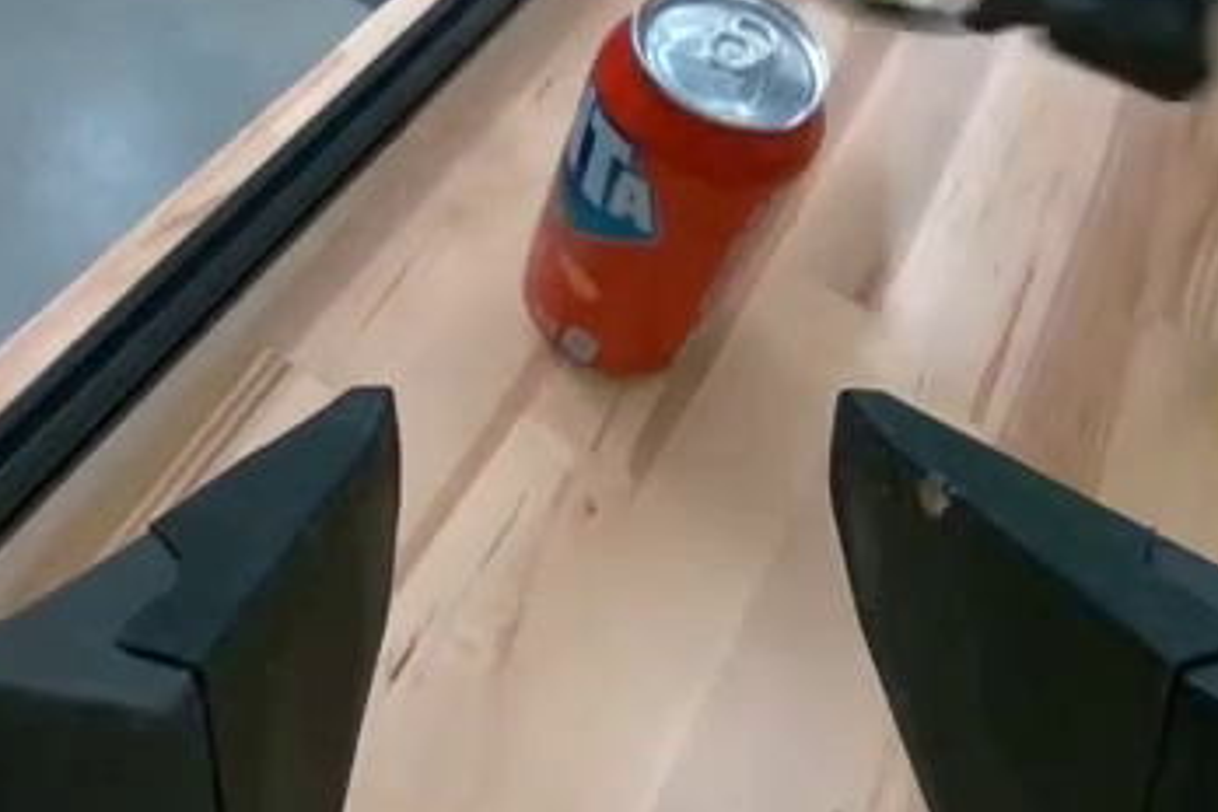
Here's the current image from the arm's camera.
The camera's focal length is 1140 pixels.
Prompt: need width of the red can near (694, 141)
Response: I'd put it at 6.0 centimeters.

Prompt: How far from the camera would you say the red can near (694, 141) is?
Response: Around 29.6 centimeters.

